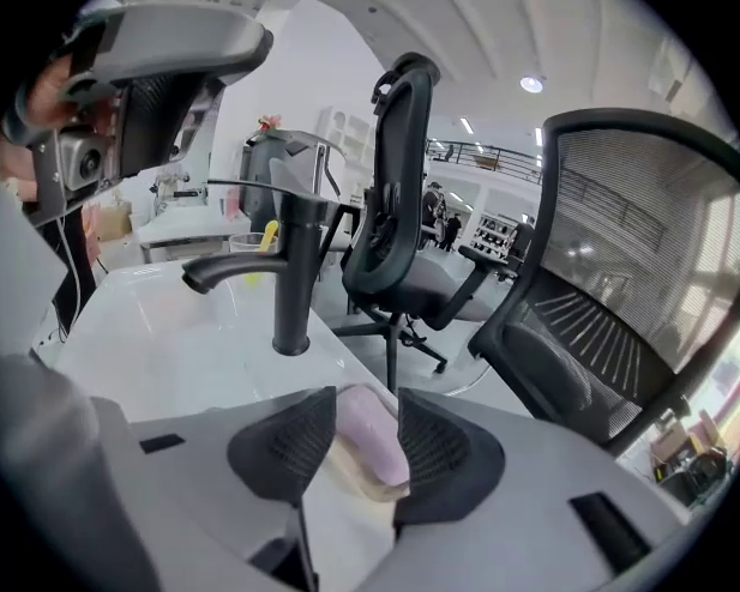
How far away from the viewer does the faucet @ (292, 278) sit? It's roughly 165 millimeters from the lens.
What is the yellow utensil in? A clear cup
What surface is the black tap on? It is on a glossy white surface.
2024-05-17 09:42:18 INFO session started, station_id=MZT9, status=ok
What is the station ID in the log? The station ID is MZT9.
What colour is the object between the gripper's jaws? Pink
